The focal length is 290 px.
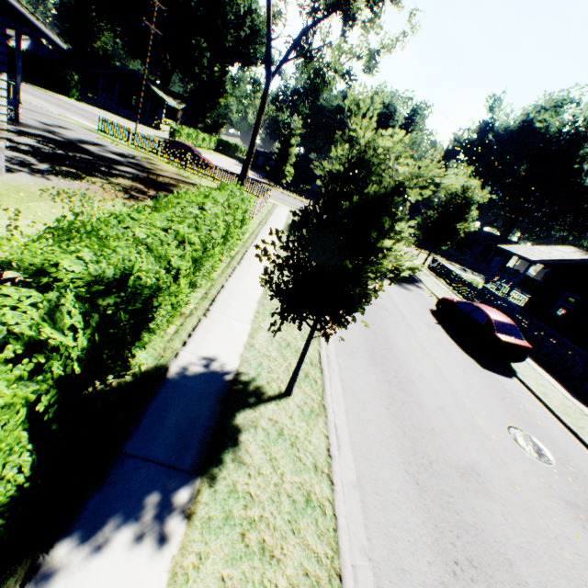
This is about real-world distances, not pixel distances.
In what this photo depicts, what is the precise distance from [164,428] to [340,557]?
9.34 ft

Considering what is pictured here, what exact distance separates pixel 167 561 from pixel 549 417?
39.8 ft

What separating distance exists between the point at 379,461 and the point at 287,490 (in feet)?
6.93

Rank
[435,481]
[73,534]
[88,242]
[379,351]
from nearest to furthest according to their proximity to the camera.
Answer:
[73,534]
[88,242]
[435,481]
[379,351]

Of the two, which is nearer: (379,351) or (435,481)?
(435,481)

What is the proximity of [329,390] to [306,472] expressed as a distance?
211 centimetres

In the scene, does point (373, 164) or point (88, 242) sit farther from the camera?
point (373, 164)

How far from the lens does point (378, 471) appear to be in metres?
5.18

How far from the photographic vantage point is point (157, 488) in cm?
356

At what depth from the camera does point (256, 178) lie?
4209 cm

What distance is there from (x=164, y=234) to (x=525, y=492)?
9073 mm

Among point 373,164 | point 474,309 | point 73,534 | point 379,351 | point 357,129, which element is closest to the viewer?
point 73,534

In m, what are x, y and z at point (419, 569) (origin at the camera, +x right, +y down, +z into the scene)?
(1.71, 3.76, 4.02)

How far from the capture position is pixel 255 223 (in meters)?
17.9

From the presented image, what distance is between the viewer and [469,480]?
5820mm

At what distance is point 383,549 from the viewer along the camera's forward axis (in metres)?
4.06

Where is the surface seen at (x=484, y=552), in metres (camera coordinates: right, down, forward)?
(2.98, 4.04, 4.59)

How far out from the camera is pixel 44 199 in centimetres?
952

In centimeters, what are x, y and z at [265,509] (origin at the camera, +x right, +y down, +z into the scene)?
(-38, 280, 381)

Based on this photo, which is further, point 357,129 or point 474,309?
point 474,309

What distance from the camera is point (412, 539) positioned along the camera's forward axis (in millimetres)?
4344

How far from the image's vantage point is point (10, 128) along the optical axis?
50.6 ft

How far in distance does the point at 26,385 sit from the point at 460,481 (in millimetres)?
6980
